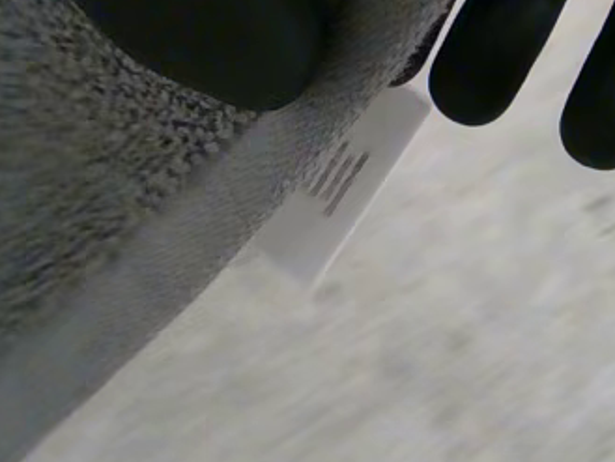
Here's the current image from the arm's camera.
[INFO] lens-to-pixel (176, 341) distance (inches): 20
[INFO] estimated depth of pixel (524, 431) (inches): 22
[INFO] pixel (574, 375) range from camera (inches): 23
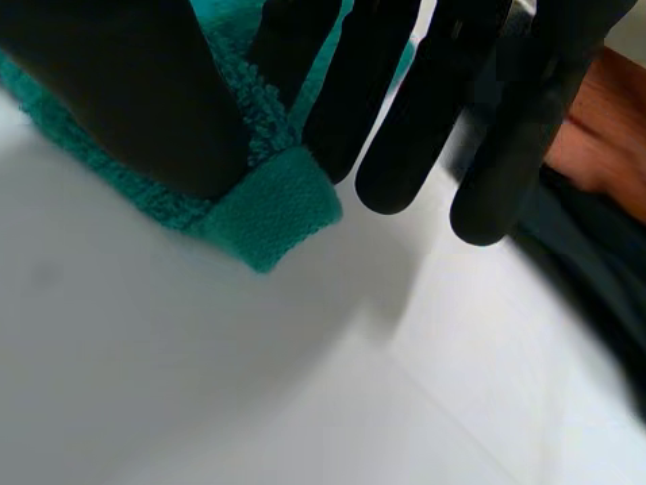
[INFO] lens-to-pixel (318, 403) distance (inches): 5
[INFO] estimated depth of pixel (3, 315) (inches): 4
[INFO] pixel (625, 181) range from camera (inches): 8
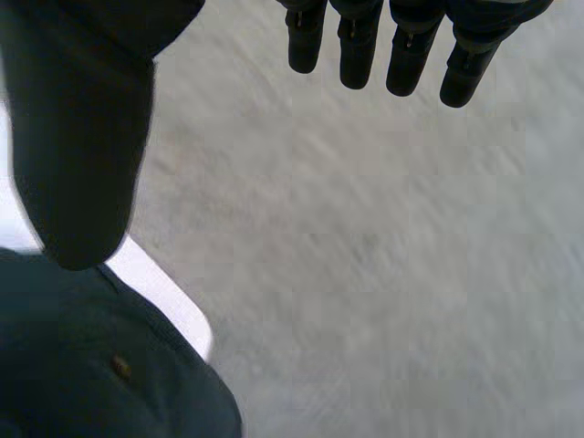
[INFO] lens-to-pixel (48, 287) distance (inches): 10
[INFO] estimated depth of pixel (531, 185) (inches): 22
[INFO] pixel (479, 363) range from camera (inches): 24
